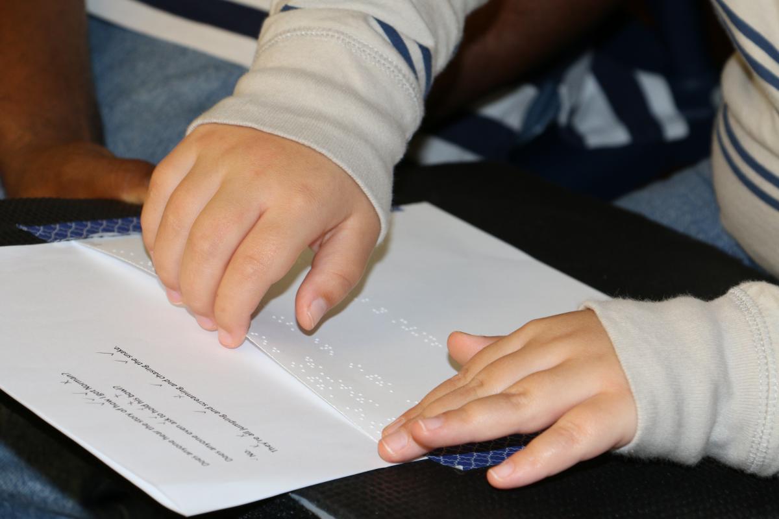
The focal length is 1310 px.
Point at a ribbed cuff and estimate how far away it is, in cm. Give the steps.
Position in the image: (328, 105)
Opposite edges: (253, 65), (405, 144)
Span in pixels = √((405 - 253)² + (144 - 65)²) = 171 px
True span ≈ 7.5 cm
Distance from the camera = focal length × true span / span in pixels = 1310 × 7.5 / 171 = 57.5 cm
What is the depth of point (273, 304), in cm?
55.9
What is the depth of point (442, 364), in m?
0.530
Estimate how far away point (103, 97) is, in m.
0.806
